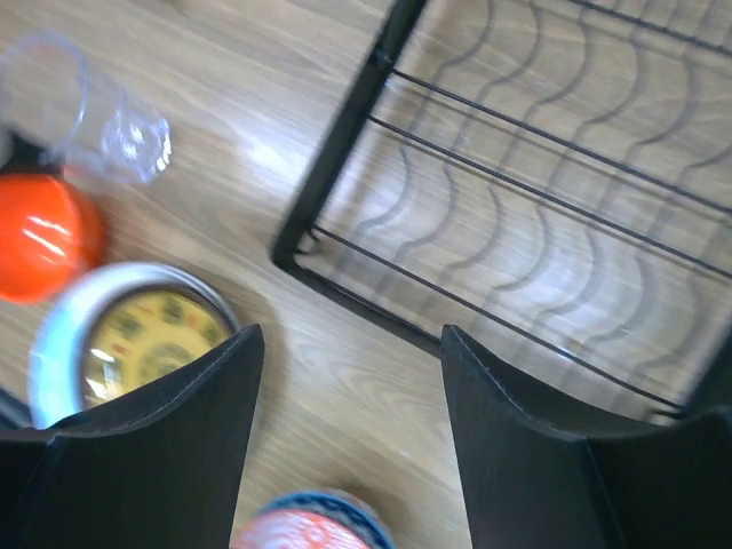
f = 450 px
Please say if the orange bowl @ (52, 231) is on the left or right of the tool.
Left
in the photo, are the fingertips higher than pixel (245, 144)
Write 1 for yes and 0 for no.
0
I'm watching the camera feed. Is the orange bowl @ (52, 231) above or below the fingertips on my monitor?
Above
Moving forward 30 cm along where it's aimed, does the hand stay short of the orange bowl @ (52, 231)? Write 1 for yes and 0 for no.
0
